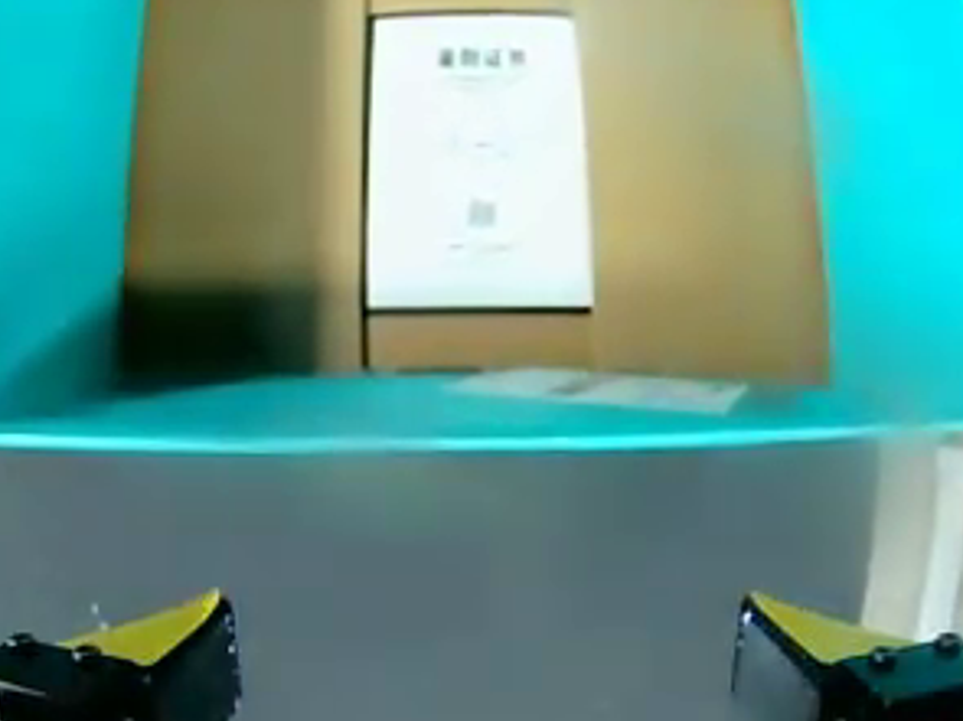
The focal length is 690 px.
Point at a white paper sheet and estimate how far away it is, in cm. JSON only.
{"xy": [474, 168], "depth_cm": 34.8}
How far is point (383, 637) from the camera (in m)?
0.351
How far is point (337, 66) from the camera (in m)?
0.345
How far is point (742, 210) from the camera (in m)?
0.347
